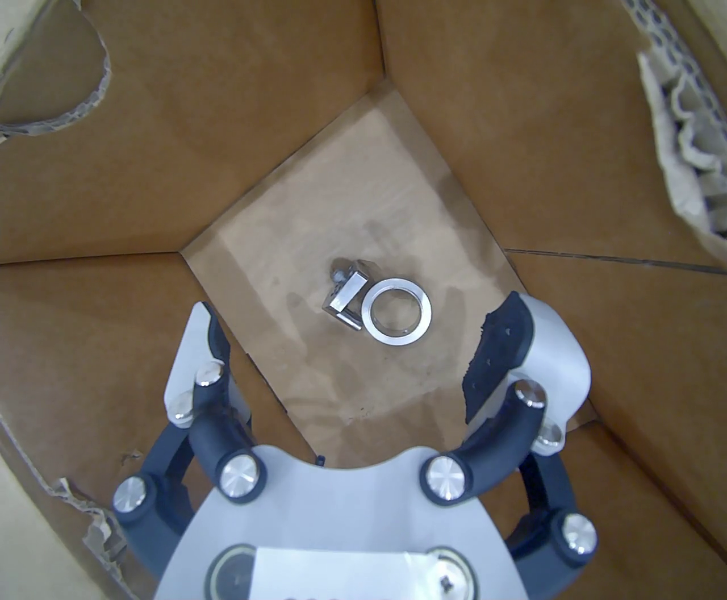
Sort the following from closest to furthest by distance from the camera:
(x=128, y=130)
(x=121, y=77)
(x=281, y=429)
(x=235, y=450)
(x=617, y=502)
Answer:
(x=235, y=450) < (x=121, y=77) < (x=128, y=130) < (x=617, y=502) < (x=281, y=429)

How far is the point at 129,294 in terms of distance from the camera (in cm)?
18.1

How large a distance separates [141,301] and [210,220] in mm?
79

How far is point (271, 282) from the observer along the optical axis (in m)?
0.223

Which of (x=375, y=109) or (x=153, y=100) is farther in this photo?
(x=375, y=109)

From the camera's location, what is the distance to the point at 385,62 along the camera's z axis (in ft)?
0.530

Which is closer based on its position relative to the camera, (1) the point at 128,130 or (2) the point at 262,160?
(1) the point at 128,130

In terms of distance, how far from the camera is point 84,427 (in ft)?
0.416

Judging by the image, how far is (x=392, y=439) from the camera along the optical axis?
0.731ft

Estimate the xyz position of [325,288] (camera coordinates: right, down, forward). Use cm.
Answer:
(-2.4, 0.0, 21.4)

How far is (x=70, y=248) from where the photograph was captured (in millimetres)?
146

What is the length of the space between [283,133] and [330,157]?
3.8 centimetres

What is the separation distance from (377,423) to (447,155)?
20.8cm

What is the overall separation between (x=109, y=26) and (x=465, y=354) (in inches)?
9.38

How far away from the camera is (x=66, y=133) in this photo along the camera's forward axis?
91 millimetres

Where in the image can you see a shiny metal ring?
(395, 312)

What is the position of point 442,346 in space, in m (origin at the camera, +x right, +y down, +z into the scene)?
(0.065, 0.043, 0.201)

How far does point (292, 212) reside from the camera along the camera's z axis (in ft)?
0.687
